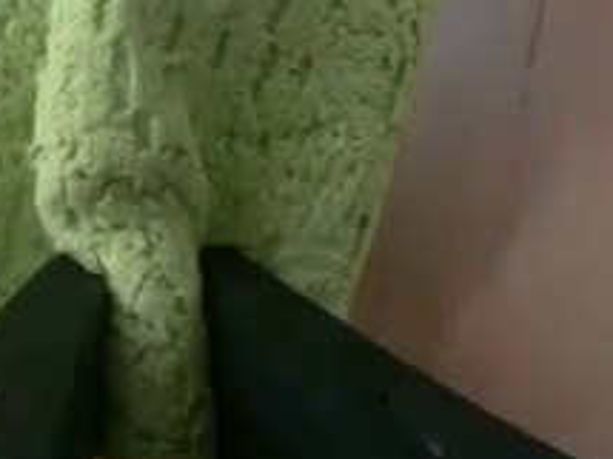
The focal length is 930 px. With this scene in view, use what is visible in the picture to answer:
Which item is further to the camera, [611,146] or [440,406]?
[611,146]

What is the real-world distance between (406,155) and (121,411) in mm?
41

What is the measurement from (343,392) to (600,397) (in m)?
0.041

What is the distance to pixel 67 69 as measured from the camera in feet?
0.308

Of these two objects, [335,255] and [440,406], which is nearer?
[440,406]

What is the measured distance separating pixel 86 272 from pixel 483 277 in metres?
0.042

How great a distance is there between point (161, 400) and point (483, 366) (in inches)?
1.38

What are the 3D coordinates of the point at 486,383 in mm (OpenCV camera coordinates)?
(18, 16, 105)

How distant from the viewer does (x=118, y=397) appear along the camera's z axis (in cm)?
9.0

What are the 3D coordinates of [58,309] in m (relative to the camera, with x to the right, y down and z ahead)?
(-0.023, 0.008, 0.084)

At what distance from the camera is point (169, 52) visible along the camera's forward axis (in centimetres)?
9.4

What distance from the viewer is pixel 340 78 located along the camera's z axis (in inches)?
3.99

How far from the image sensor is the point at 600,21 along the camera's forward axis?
106mm

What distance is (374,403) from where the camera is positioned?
7.4 centimetres

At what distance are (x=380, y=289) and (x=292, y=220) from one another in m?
0.012

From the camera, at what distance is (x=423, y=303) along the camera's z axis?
0.345 ft

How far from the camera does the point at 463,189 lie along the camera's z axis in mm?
105

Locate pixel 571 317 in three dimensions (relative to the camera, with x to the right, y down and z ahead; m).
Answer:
(0.026, 0.009, 0.106)

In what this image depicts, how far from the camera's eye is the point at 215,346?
3.65 inches

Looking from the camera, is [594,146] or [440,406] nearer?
[440,406]
